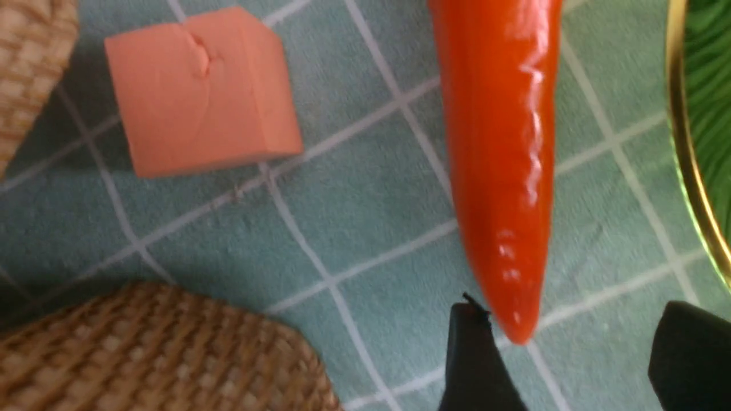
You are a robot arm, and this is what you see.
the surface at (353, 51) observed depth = 17.0cm
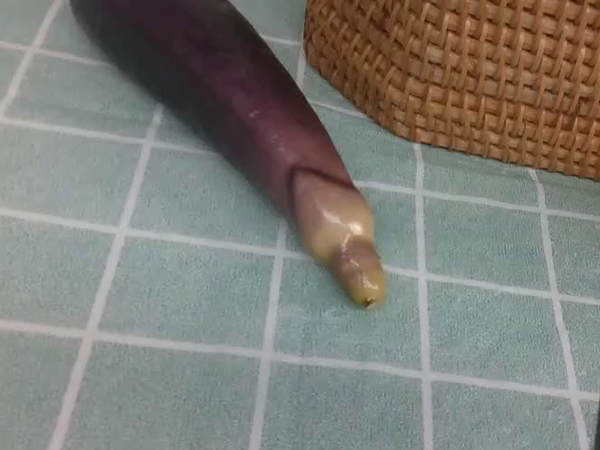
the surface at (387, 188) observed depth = 31.5cm
